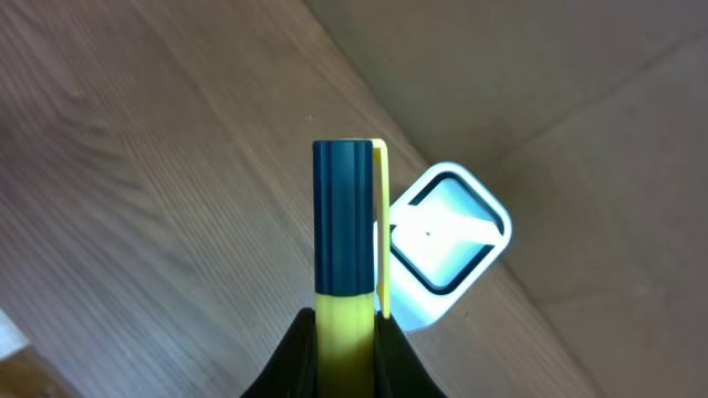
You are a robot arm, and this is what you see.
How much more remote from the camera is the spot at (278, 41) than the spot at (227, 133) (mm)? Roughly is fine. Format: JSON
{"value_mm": 57}
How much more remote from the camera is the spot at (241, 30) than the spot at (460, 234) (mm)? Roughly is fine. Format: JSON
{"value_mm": 113}
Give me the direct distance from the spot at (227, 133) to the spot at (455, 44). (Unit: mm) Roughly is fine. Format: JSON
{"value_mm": 227}
